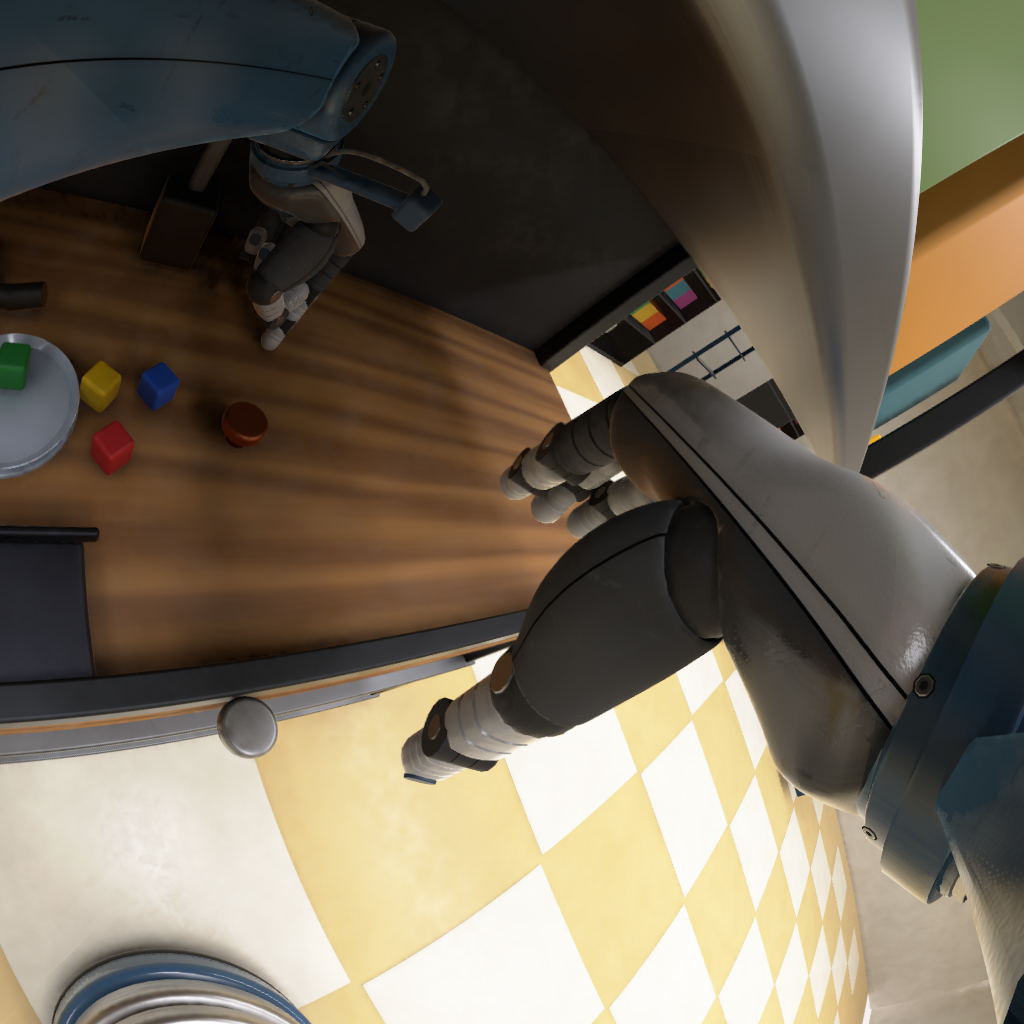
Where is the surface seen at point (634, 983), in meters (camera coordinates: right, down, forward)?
(0.513, 1.976, 1.329)

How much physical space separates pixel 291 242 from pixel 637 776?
2.370m

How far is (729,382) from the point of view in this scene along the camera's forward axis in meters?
5.929

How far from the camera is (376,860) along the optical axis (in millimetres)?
1043

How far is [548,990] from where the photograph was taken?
43.33 inches

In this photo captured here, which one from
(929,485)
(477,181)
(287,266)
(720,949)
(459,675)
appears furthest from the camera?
(929,485)

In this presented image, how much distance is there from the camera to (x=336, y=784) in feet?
3.574

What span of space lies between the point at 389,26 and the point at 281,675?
56.3 cm

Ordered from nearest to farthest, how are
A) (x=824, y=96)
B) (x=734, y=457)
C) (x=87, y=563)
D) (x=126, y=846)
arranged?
1. (x=824, y=96)
2. (x=734, y=457)
3. (x=87, y=563)
4. (x=126, y=846)

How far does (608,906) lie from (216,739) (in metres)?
1.607

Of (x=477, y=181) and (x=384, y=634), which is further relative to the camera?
(x=477, y=181)

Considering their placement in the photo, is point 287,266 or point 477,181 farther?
point 477,181

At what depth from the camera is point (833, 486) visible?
7.8cm

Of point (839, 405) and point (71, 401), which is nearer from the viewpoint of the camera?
point (839, 405)

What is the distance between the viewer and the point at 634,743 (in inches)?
83.77

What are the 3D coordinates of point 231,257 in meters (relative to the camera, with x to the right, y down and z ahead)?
(-0.314, -0.285, 0.436)

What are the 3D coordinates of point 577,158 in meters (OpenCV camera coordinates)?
(0.085, -0.458, 0.517)

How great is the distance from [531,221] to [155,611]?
643 mm

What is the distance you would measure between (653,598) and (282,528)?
34.1cm

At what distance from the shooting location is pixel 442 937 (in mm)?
1018

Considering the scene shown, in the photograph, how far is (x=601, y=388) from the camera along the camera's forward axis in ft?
13.516

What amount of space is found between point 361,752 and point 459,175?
132.1 centimetres

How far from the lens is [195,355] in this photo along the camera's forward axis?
1.180 ft
